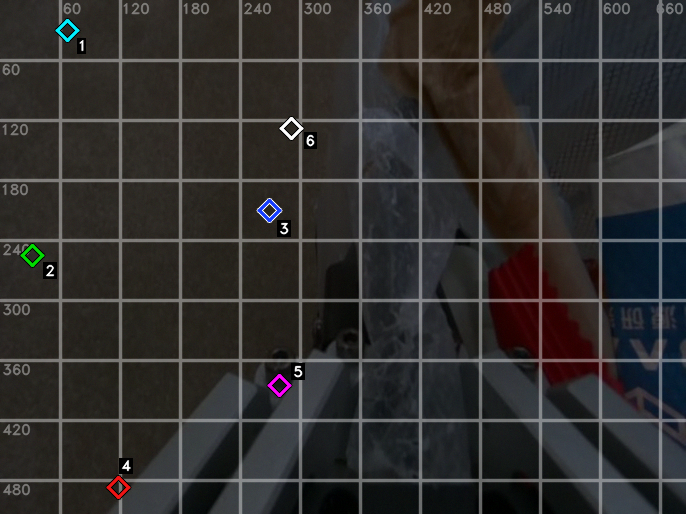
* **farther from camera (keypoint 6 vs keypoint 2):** keypoint 6
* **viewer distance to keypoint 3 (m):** 0.431
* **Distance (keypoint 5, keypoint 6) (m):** 0.444
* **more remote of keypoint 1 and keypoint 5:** keypoint 1
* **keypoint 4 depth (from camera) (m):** 0.285
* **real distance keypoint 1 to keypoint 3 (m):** 0.396
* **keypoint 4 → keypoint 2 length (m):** 0.211
